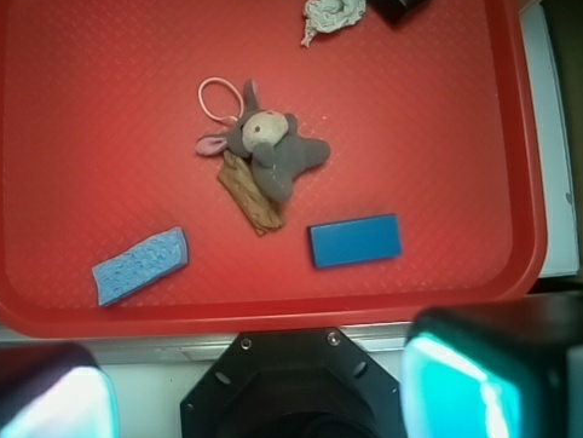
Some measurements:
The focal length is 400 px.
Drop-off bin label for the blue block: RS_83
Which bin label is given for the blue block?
RS_83
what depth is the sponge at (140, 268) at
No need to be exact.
26 cm.
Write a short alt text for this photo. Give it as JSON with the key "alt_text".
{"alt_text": "A red tray holding several small objects, seen from above by a gripper camera"}
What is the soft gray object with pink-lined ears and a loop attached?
It is a small gray stuffed animal.
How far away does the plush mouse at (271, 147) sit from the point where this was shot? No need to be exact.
26 cm.
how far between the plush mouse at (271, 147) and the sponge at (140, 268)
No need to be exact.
12 cm.
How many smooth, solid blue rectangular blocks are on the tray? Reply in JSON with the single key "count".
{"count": 1}
